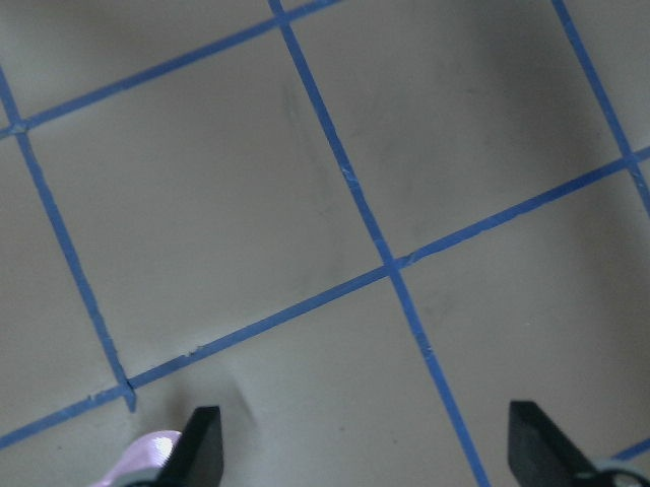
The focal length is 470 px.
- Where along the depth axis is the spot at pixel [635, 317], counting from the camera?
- 42.1 cm, roughly.
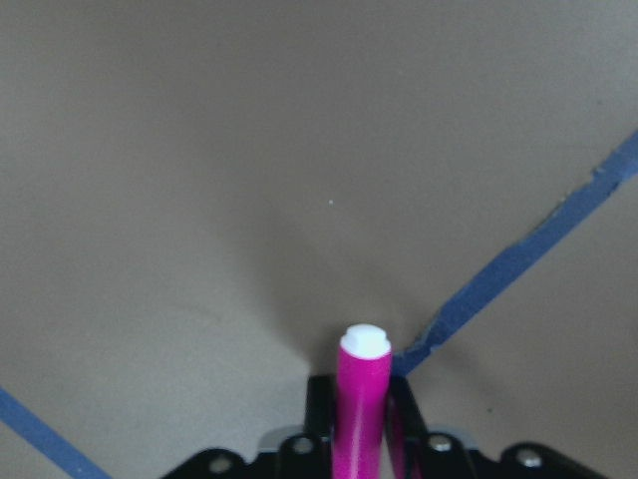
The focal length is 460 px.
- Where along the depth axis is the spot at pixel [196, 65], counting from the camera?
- 13.4 cm, roughly.
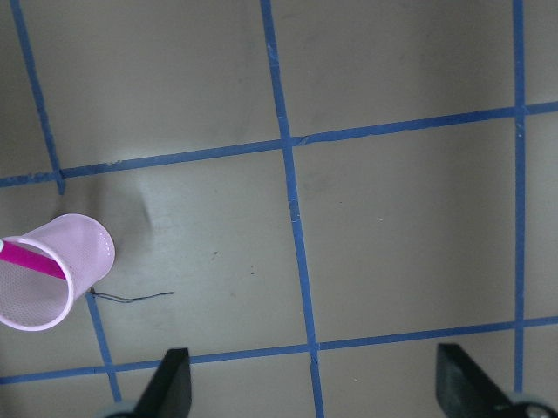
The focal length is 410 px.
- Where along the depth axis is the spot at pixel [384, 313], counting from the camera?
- 46.3 cm, roughly.
